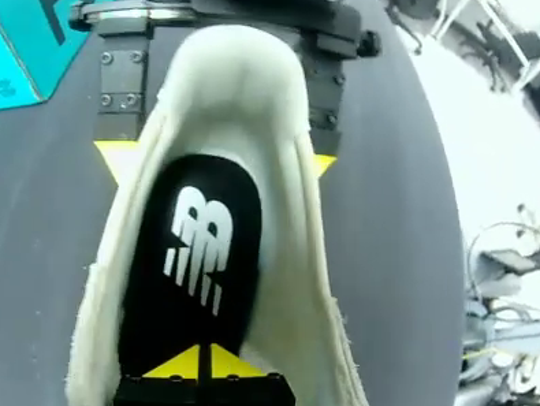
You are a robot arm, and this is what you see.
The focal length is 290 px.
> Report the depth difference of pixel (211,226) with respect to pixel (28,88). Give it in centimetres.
-2.2 centimetres
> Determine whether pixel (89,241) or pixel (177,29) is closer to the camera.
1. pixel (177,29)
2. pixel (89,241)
2
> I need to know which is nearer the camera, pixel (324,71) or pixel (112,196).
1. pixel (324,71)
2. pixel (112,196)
1
